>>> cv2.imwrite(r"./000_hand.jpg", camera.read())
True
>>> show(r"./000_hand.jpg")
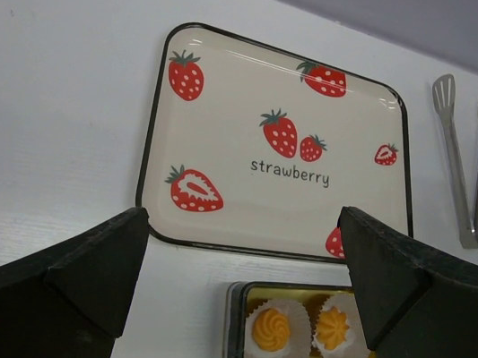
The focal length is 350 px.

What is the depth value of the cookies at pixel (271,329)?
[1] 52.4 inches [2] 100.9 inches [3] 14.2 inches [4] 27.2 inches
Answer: [3]
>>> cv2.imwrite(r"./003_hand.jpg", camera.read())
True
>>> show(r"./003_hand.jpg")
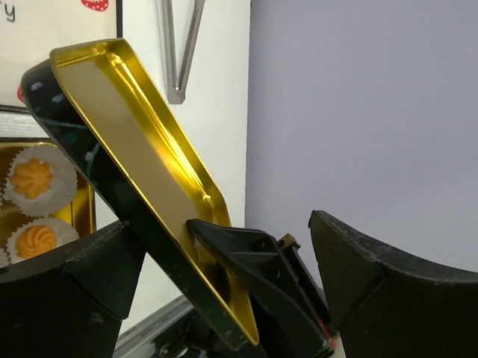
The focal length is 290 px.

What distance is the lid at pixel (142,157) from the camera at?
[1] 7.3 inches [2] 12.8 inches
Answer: [1]
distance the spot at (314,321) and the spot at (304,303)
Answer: 0.5 inches
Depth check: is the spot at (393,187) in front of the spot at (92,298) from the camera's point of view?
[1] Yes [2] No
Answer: [2]
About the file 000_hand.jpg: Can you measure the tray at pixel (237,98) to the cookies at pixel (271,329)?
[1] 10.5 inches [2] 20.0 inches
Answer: [1]
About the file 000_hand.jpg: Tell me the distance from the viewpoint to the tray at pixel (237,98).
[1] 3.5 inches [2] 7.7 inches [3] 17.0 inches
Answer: [3]
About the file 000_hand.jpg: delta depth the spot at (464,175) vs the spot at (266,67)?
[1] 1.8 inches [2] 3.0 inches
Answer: [2]
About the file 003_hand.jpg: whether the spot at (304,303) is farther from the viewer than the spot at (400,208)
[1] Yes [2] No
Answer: [2]
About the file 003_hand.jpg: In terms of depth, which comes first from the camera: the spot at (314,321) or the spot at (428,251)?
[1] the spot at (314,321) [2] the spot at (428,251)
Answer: [1]
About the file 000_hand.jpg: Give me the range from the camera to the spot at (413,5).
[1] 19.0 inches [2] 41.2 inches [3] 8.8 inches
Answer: [1]
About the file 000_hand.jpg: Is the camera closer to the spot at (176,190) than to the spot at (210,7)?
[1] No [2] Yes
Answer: [2]
